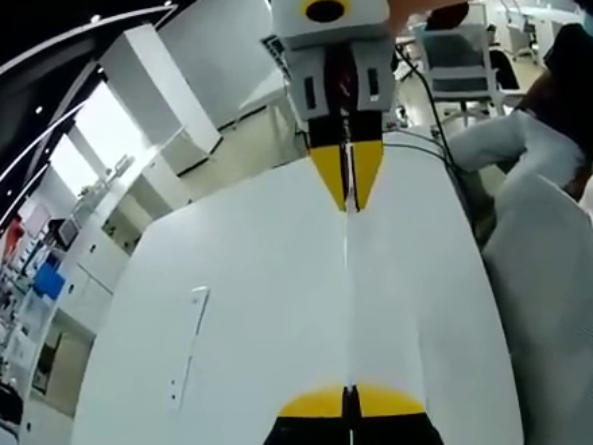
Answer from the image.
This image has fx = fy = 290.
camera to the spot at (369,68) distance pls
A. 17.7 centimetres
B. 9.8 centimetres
A
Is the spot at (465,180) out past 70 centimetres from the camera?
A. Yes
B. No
A
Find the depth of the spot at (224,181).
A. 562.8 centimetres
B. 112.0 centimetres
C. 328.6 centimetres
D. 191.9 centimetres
C
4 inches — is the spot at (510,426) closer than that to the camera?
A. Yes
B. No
B
